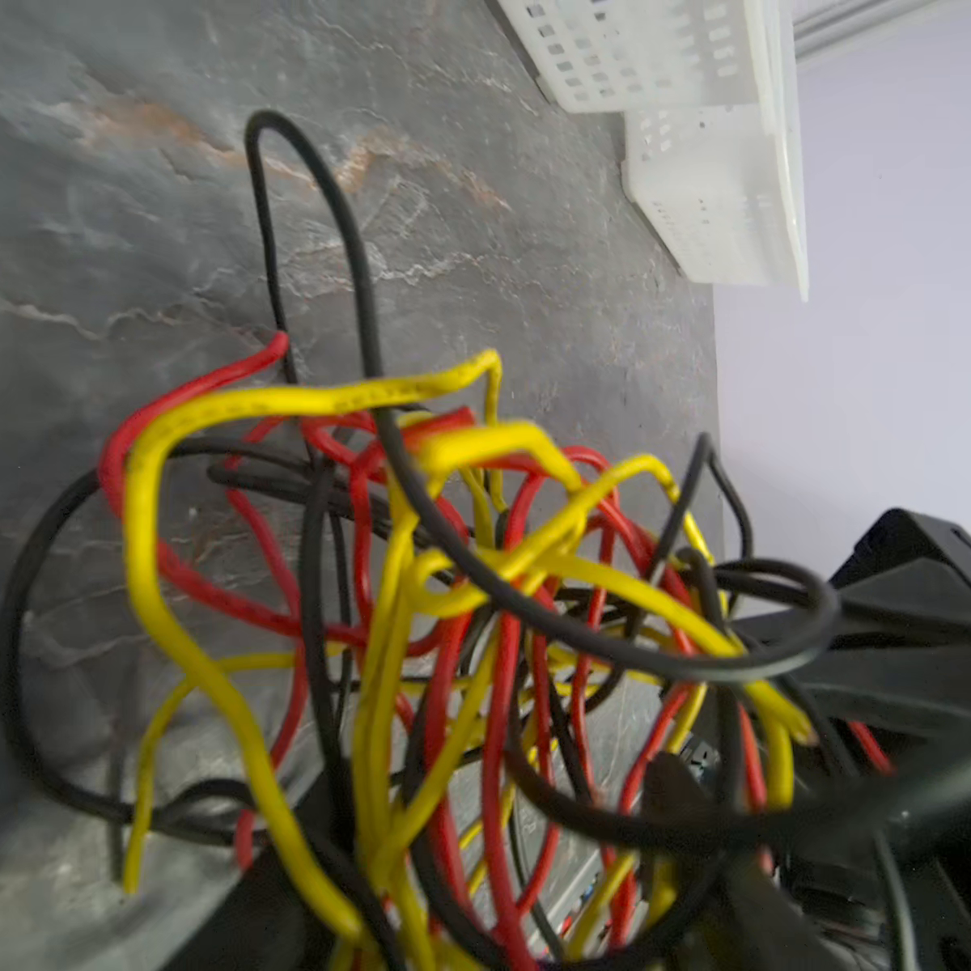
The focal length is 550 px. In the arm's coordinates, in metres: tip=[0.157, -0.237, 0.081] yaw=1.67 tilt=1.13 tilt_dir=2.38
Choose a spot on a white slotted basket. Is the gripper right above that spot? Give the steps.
White slotted basket: at (621, 55)
Going straight down, the gripper lands at: (243, 735)
Offset right in the image ≈ 0.126 m
Offset up in the image ≈ 0.250 m
Image right, in the arm's axes = (cos(yaw), sin(yaw)) = (cos(1.67), sin(1.67)) = (-0.099, 0.995)
Image up, in the arm's axes = (-sin(yaw), cos(yaw)) = (-0.995, -0.099)
Move = offset right × image right + offset up × image up = 0.126 × (-0.099, 0.995) + 0.250 × (-0.995, -0.099) = (-0.261, 0.101) m
Goal = tip + move = (0.157, -0.237) + (-0.261, 0.101) = (-0.104, -0.136) m
Distance to move = √((-0.261)² + 0.101²) = 0.280 m
Lined up (within 0.02 m)? 0.280 ≥ 0.02, so no
